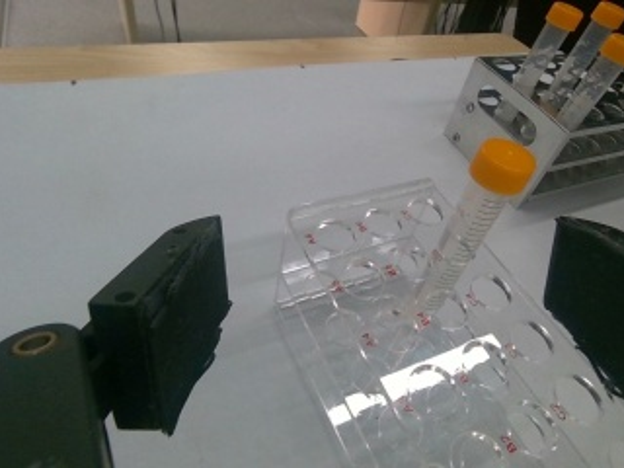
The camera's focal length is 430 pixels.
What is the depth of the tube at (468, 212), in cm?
16.7
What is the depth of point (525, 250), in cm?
30.0
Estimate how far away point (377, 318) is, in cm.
15.6
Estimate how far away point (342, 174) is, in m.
0.32
